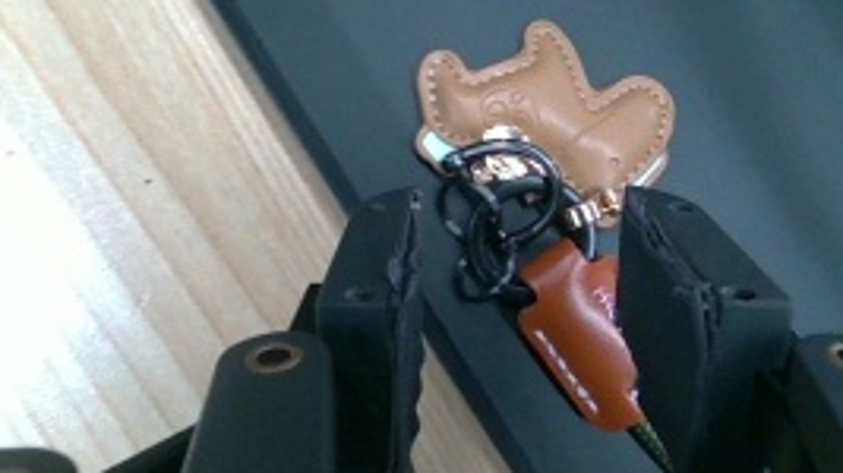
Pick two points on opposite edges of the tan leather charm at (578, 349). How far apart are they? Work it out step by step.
Actual size ≈ 3.7 cm
Endpoints: (559, 244), (591, 421)
Apparent size = sqrt((591 - 559)^2 + (421 - 244)^2) = 180 px
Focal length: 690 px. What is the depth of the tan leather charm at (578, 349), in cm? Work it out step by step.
Depth = focal length * actual size / apparent size = 690 * 3.7 / 180 = 14.2 cm
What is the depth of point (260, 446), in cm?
5.7
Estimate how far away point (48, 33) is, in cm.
15.3
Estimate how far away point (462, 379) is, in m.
0.15
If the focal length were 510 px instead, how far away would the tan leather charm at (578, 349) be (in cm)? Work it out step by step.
Depth = focal length * actual size / apparent size = 510 * 3.7 / 180 = 10.5 cm
